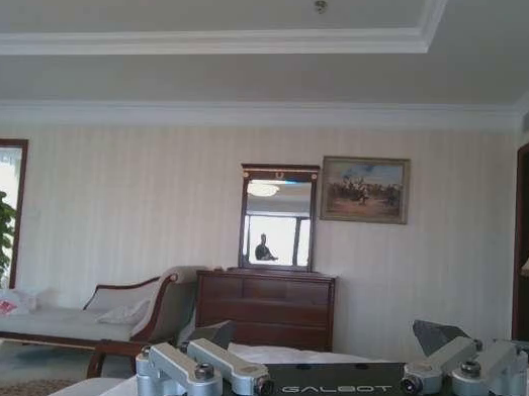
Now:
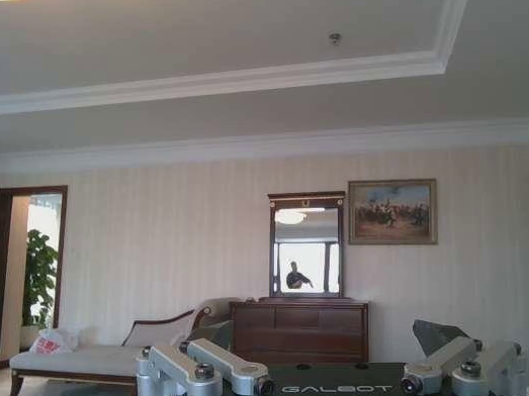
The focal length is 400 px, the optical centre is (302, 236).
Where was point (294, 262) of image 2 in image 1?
[264, 234]
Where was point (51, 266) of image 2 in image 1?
[8, 224]
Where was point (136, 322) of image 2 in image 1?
[98, 286]
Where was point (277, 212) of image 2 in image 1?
[250, 183]
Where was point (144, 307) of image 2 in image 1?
[107, 272]
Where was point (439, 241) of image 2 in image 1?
[408, 222]
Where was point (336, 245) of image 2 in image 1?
[307, 220]
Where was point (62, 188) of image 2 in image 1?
[22, 142]
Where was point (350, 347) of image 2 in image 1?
[315, 319]
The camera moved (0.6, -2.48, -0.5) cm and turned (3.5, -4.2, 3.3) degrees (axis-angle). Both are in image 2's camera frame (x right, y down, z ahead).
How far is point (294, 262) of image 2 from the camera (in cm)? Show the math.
Match in image 1: (264, 234)
Lens distortion: small
Corrected for the turn = (264, 234) rotated by (-3.5, 4.2, -3.3) degrees = (294, 260)
Parallax in y = 260 - 262 = -2 px, too small to triangulate
Estimated depth ≈ 380.0 cm
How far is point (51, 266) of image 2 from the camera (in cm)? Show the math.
Match in image 1: (8, 224)
Lens distortion: small
Corrected for the turn = (8, 224) rotated by (-3.5, 4.2, -3.3) degrees = (51, 264)
Parallax in y = 264 - 266 = -2 px, too small to triangulate
Estimated depth ≈ 524.1 cm
